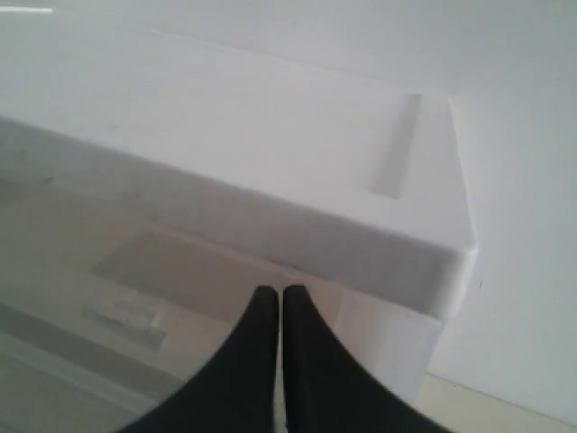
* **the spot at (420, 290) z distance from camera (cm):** 10.1
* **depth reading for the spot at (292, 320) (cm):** 9.5
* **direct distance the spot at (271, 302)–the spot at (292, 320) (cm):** 1.1
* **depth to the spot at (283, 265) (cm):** 11.2
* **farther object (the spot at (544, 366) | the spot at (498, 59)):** spot at (544, 366)
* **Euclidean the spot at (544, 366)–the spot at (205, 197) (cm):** 36.1
